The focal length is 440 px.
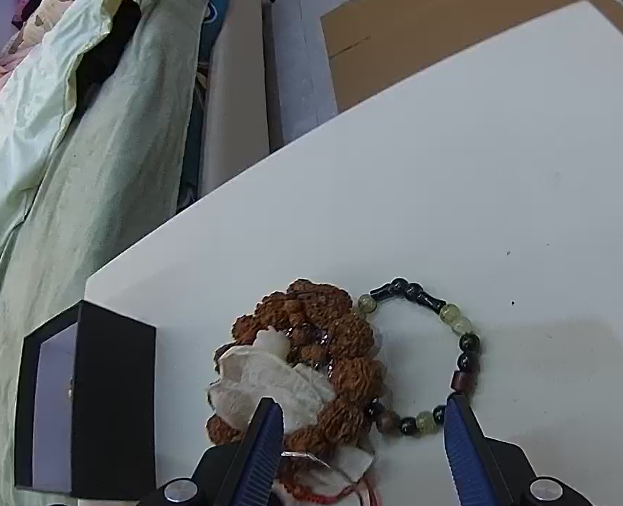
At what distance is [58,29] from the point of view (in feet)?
2.170

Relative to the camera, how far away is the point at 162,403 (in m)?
0.253

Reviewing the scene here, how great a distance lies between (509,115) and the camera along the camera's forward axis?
0.619ft

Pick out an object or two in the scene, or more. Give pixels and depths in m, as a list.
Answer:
- green-covered bed [87, 138]: 0.581 m

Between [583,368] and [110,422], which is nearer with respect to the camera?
[583,368]

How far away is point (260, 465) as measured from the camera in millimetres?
94

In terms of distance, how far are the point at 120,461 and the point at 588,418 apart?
0.237 meters

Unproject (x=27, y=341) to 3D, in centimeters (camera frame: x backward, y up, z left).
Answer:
(-28.4, -6.0, 22.0)

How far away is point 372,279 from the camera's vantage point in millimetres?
199

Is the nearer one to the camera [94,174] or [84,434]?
[84,434]

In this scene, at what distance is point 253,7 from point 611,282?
1296 mm

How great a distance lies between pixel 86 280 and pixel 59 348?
99mm

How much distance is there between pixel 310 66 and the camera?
3.659 ft

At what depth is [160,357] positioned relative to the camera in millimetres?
271

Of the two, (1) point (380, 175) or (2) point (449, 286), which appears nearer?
(2) point (449, 286)

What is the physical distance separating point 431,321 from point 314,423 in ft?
0.207

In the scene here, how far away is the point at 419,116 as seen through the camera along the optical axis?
0.222 meters

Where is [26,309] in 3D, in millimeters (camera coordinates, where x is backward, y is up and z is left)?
(-475, -61, 365)
